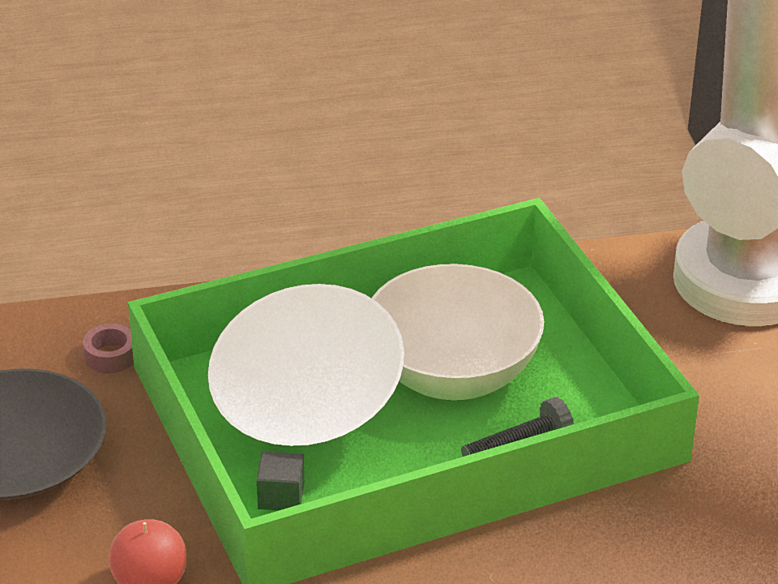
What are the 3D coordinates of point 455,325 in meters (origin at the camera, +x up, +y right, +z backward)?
(-0.031, 0.060, -1.872)

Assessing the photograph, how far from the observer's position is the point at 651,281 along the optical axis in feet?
6.386

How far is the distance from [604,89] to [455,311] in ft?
6.448

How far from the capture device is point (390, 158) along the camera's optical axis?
359.8 centimetres

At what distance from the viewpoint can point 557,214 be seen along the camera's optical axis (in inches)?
136.70

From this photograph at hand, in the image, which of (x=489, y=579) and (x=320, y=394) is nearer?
(x=489, y=579)

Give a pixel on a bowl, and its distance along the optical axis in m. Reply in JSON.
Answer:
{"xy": [462, 328], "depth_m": 1.871}

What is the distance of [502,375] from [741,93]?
12.61 inches

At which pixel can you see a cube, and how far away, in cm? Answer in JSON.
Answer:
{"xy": [279, 480], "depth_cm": 168.1}

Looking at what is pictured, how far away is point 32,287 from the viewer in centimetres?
331.4

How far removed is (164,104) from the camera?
3729 mm

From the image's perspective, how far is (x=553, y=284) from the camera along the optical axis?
1.922 meters

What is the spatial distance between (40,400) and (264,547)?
0.296 meters

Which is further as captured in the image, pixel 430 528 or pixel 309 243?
pixel 309 243

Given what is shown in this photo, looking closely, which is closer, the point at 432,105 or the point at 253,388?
the point at 253,388

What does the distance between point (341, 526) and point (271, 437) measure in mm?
125

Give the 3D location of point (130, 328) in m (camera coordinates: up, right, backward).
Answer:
(-0.033, -0.234, -1.860)

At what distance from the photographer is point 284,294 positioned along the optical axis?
180.0 cm

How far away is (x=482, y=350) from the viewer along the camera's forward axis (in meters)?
1.855
